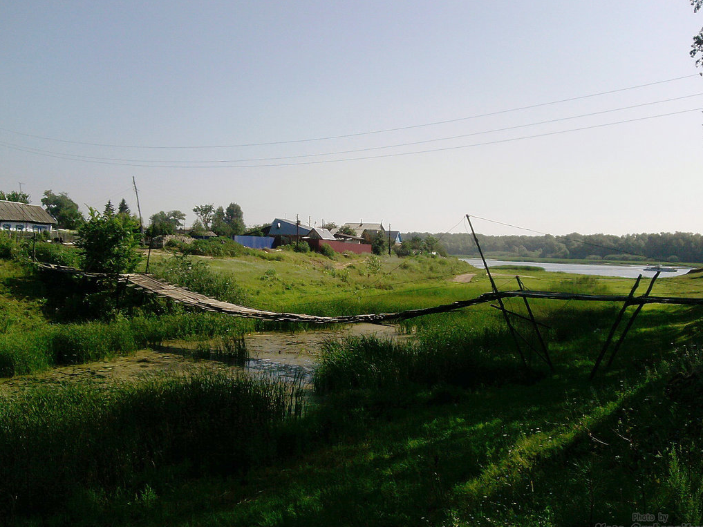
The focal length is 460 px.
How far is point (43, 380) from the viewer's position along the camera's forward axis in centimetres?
917

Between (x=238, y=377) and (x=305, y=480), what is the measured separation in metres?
2.78

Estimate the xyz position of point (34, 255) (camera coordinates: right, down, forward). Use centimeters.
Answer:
(-1129, -27, 1669)

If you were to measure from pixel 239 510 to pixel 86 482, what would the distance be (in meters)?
2.00

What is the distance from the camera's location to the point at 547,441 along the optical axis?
4586mm

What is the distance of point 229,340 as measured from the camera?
12818 mm

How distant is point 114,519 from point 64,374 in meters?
6.37

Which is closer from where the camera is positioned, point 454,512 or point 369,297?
point 454,512

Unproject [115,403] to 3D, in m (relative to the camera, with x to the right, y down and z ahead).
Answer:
(-3.20, 1.89, 6.30)

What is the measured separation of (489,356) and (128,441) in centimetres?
650

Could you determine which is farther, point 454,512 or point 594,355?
point 594,355

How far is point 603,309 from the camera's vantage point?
14.3 meters

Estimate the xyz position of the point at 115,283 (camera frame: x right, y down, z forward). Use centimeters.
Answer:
(-723, 62, 1431)

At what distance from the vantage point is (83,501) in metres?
4.65

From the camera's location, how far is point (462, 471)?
439 cm

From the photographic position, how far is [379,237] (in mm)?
65175

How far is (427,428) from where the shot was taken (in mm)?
5909

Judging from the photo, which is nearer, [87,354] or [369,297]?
[87,354]

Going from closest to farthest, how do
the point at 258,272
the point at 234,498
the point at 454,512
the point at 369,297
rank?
the point at 454,512
the point at 234,498
the point at 369,297
the point at 258,272

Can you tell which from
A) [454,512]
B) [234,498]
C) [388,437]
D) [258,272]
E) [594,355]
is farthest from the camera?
[258,272]

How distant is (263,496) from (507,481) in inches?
94.3

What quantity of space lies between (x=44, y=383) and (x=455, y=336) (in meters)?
8.21

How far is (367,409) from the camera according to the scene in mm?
7269
